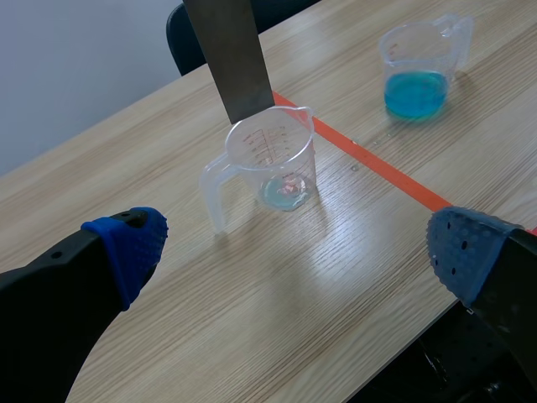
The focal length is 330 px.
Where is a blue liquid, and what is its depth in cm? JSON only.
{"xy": [414, 94], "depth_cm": 40.3}
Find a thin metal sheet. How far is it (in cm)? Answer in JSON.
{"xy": [222, 23], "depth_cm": 30.9}
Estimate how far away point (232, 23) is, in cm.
31.1
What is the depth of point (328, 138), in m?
0.442
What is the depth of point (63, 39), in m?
0.914
